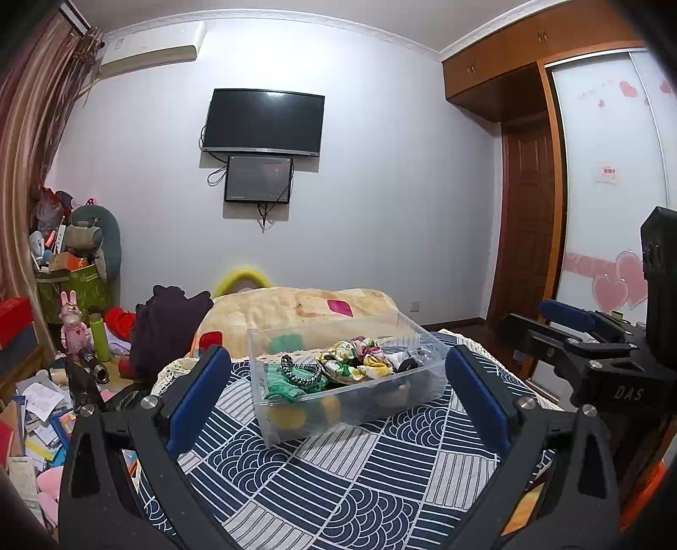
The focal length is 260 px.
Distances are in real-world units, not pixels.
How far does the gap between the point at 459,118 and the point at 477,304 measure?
69.89 inches

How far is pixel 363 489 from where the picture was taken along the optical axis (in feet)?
0.62

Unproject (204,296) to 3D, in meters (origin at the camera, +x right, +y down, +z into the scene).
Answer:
(-0.490, 0.081, 0.860)

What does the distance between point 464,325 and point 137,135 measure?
10.198 feet

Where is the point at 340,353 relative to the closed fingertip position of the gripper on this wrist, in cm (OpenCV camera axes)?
(0.2, 6.4, 18.2)

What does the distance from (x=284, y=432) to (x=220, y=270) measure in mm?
1467

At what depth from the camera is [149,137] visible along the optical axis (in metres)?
1.17

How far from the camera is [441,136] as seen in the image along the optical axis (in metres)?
1.80

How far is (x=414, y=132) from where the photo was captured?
172.5cm

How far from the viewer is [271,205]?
1.54 m

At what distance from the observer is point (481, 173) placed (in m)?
2.00

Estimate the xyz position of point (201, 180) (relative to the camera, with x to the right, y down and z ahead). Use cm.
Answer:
(-84.5, -57.7, 136.3)

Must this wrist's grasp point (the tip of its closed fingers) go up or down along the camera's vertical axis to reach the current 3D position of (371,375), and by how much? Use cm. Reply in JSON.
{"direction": "down", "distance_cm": 7.8}

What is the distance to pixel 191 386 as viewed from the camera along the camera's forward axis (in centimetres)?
7.8

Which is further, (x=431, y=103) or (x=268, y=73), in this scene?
(x=431, y=103)

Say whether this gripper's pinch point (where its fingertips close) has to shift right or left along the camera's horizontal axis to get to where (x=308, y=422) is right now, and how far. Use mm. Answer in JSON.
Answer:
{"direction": "left", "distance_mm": 33}

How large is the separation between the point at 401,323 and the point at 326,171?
1.40 metres

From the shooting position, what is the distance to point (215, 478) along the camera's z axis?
0.18 m

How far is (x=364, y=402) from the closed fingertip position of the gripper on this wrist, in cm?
17.4

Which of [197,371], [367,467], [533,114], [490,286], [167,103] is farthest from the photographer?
[490,286]

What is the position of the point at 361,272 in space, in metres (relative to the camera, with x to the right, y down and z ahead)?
(0.156, -0.010, 1.827)

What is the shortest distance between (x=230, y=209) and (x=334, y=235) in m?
0.69

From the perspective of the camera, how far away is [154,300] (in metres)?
0.72

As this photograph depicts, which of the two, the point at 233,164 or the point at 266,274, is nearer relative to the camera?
the point at 233,164

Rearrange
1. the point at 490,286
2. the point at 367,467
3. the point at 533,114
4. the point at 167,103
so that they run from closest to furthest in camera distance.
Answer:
the point at 367,467 < the point at 167,103 < the point at 533,114 < the point at 490,286

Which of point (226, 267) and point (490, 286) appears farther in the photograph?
point (490, 286)

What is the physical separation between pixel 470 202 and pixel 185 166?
221.9cm
